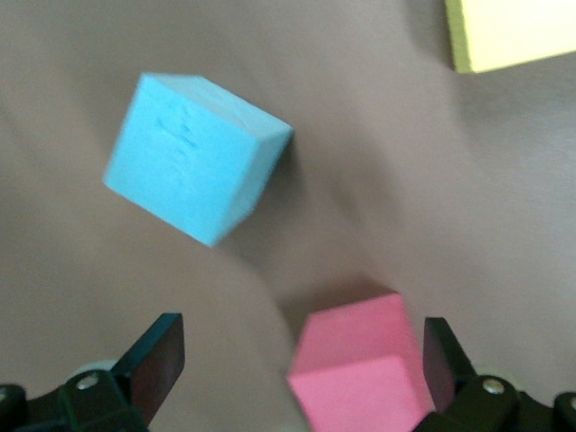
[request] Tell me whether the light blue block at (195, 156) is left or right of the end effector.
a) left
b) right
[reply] a
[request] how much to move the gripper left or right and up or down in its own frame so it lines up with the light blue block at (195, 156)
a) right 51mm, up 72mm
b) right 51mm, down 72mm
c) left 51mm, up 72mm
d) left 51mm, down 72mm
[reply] c
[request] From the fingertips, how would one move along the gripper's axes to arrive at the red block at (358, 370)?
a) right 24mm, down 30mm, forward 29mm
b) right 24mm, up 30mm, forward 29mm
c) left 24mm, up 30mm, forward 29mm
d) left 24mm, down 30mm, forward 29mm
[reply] a
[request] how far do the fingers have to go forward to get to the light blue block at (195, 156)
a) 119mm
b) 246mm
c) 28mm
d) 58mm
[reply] c
